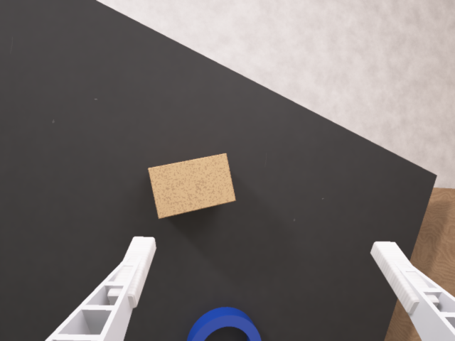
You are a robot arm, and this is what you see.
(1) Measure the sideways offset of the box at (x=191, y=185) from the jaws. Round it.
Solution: left: 6 centimetres
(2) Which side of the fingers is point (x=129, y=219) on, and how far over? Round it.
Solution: left: 15 centimetres
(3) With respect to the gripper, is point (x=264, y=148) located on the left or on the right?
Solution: right
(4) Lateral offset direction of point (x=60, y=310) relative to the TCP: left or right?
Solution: left
